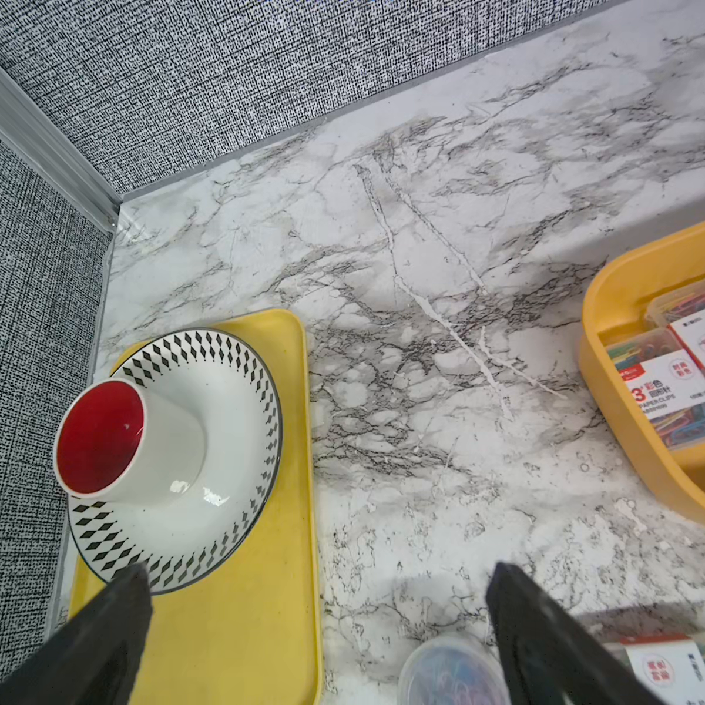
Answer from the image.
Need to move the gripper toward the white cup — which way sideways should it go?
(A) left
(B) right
A
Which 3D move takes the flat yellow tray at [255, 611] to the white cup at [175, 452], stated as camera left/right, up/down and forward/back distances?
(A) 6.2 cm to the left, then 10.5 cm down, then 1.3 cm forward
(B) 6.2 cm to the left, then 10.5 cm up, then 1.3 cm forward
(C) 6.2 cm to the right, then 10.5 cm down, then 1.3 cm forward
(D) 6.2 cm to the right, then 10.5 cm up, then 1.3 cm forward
B
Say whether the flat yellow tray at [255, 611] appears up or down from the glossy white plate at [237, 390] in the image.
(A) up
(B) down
B
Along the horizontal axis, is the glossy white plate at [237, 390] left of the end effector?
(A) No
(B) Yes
B
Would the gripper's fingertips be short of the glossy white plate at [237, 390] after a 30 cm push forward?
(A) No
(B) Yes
A
